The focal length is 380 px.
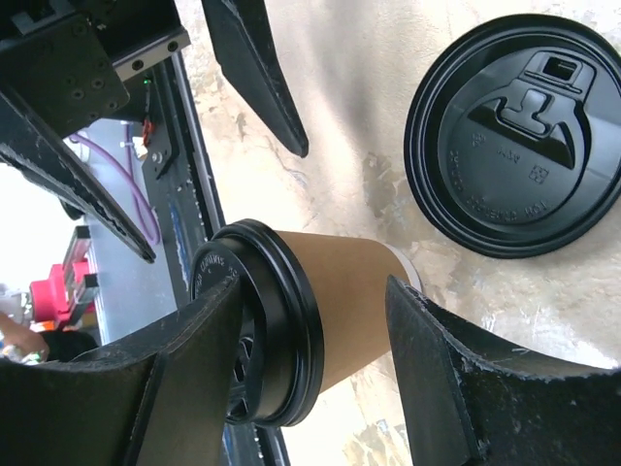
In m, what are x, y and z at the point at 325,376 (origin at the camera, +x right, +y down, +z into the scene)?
(0.003, 0.053, 0.146)

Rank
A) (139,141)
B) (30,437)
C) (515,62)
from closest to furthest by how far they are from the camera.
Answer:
(30,437), (515,62), (139,141)

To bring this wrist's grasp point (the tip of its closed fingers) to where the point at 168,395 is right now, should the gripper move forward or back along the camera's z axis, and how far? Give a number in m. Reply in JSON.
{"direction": "back", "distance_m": 0.076}

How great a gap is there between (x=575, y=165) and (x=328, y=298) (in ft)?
0.347

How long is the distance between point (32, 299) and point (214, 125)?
0.900m

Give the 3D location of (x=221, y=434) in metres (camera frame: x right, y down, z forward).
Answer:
(-0.029, 0.059, 0.114)

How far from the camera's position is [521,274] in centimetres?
16.7

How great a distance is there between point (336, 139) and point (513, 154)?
0.117 metres

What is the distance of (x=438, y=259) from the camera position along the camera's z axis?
0.651ft

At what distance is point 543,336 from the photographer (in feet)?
0.532

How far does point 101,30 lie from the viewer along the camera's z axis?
0.170 metres

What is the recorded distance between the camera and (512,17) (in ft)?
0.448

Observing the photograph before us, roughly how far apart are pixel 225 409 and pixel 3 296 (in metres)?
1.153

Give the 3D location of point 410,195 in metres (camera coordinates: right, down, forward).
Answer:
(0.050, -0.024, 0.208)

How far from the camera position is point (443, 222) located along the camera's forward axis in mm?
179

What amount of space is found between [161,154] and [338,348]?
15.14 inches

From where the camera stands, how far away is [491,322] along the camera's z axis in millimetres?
179

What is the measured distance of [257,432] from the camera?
0.353 metres

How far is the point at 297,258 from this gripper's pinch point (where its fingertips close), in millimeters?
15

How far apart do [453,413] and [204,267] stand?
0.128 meters

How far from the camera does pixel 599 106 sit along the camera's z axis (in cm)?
13.6

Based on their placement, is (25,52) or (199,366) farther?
(25,52)

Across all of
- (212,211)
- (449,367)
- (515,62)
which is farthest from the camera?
(212,211)

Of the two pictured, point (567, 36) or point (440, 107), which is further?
point (440, 107)

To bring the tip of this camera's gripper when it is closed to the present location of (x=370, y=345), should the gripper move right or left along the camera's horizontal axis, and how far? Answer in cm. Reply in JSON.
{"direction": "right", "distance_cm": 2.4}

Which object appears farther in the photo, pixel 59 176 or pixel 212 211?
pixel 212 211

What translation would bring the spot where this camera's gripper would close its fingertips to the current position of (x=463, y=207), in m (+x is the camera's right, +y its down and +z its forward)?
(0.071, -0.033, 0.033)
